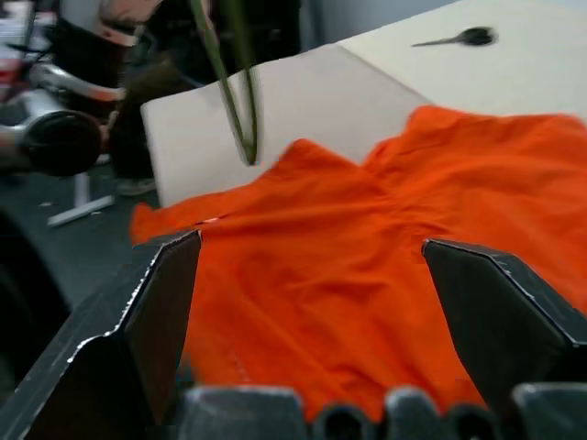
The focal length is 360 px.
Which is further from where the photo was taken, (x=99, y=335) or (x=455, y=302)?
(x=455, y=302)

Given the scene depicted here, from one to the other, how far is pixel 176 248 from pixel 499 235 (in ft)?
0.96

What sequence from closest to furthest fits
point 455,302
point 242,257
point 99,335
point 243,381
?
1. point 99,335
2. point 455,302
3. point 243,381
4. point 242,257

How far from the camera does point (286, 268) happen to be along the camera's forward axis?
320mm

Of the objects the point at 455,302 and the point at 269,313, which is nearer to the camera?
the point at 455,302

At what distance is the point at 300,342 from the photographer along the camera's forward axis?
26.1 cm

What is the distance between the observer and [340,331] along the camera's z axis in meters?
0.26

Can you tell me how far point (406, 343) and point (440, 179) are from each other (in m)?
0.18

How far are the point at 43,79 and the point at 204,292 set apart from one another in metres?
0.23

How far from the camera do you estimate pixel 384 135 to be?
1.538ft

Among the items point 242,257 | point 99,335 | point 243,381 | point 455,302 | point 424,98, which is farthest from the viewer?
point 424,98

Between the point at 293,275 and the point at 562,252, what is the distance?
0.700 feet

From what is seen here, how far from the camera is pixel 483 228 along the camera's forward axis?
0.30 meters

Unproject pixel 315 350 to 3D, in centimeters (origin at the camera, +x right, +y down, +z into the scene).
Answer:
(1.8, 9.3, 25.6)

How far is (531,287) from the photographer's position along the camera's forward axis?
0.215 feet

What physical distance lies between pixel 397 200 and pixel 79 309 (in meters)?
0.31

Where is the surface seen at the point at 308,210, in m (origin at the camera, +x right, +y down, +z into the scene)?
(0.019, -0.009, 0.363)

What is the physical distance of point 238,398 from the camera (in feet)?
0.17

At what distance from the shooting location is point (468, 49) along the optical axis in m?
0.59

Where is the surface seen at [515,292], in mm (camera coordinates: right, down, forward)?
(41, 13, 66)

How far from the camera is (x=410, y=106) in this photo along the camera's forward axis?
500 millimetres

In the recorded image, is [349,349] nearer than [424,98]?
Yes

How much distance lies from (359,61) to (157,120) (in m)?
0.36
